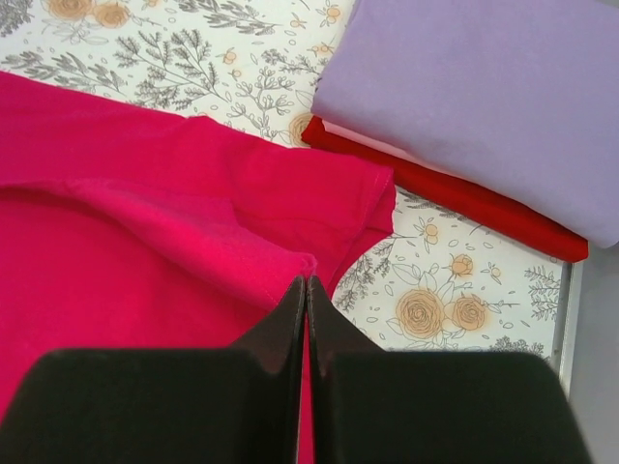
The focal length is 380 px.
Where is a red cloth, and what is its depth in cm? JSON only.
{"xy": [488, 208], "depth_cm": 30.7}
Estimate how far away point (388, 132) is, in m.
0.274
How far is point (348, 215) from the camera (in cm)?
29.5
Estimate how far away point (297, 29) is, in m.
0.370
